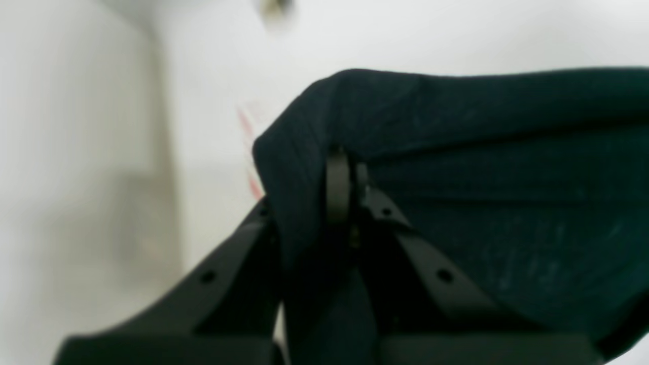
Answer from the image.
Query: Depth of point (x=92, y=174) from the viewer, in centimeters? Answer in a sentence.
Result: Point (x=92, y=174) appears at a camera distance of 45.1 centimeters.
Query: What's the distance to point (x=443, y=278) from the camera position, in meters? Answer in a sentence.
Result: Measured from the camera, point (x=443, y=278) is 0.064 meters away.
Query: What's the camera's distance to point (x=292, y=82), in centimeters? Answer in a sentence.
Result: Along the camera's viewing axis, point (x=292, y=82) is 44.2 centimeters out.
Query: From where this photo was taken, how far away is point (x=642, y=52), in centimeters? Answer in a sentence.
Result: In this image, the depth of point (x=642, y=52) is roughly 27.6 centimeters.
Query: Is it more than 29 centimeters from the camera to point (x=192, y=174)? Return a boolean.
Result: true
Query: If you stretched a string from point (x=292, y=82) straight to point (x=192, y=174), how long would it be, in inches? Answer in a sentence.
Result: Taking depth into account, point (x=292, y=82) and point (x=192, y=174) are 9.6 inches apart.
